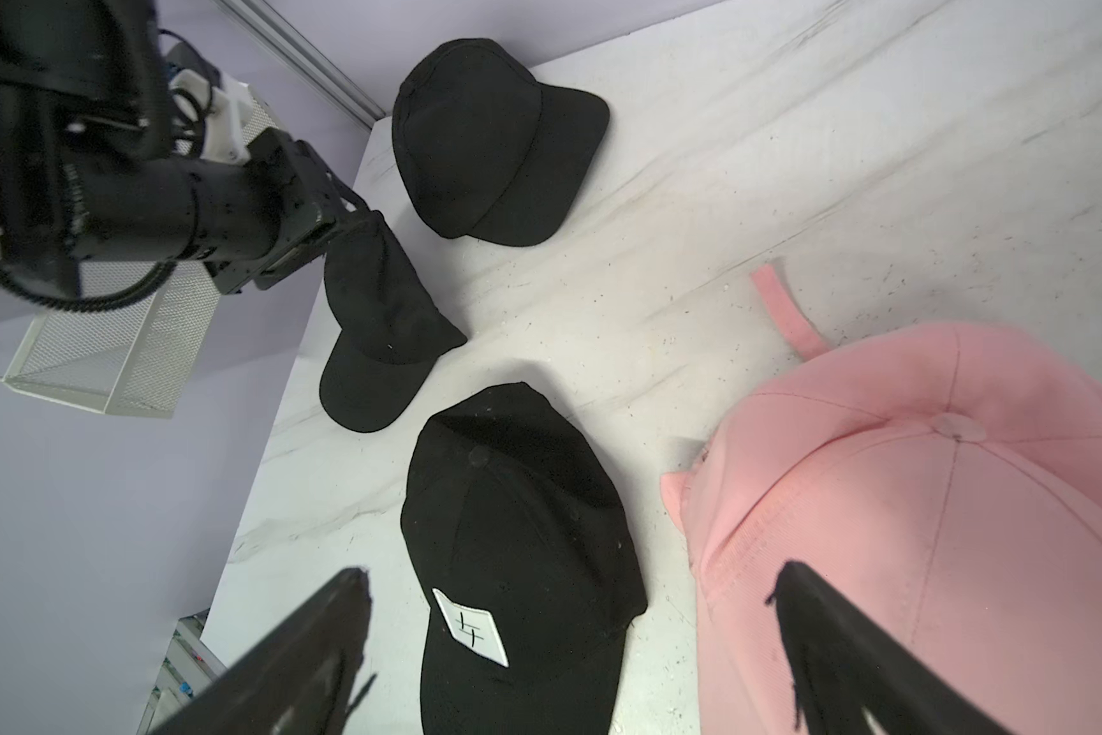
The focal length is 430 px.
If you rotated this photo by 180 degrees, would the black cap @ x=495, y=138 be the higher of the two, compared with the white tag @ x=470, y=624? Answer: no
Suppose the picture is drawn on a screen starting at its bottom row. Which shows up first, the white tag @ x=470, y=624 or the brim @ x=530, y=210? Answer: the white tag
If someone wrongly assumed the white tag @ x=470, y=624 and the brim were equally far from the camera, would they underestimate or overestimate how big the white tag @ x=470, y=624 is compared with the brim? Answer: overestimate
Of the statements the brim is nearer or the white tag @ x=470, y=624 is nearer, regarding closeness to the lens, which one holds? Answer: the white tag is nearer
